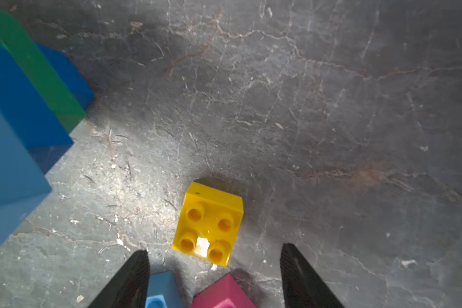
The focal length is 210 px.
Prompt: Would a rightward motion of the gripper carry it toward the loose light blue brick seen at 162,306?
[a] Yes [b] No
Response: b

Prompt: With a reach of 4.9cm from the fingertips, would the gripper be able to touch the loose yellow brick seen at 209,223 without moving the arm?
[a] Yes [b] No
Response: a

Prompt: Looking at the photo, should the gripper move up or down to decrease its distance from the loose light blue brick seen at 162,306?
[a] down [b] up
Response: a

